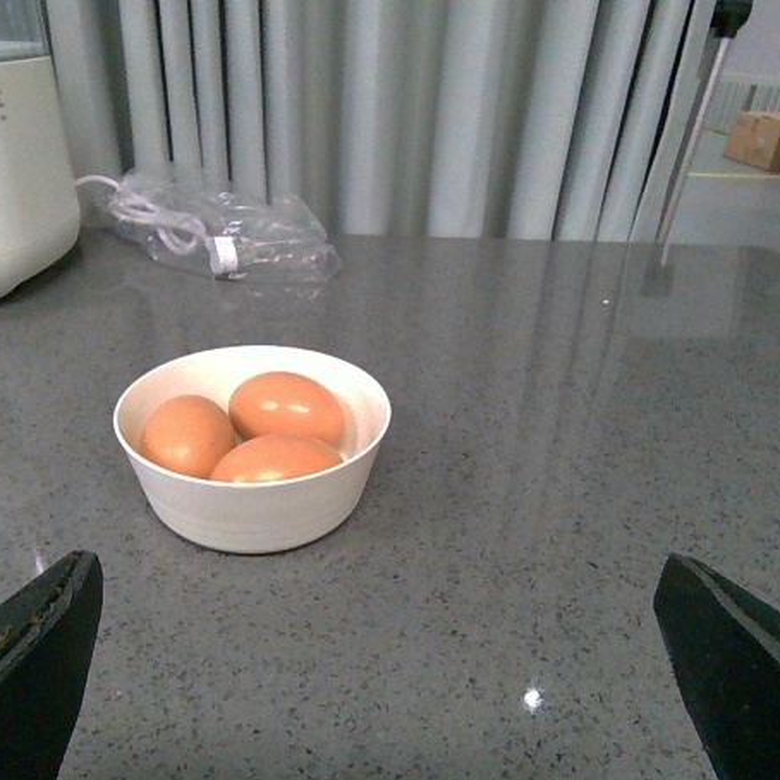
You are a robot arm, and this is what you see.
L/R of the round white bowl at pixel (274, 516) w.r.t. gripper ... left
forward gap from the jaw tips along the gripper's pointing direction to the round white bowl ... 0.134 m
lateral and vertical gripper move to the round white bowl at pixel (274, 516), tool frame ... left 0.023 m, then down 0.094 m
